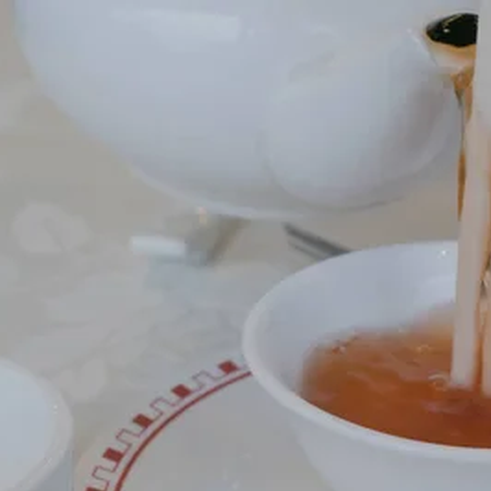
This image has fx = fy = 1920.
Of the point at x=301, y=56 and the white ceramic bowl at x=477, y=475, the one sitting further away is the point at x=301, y=56.
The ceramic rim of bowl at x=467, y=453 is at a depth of 417 millimetres.
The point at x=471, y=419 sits 456 millimetres from the camera.
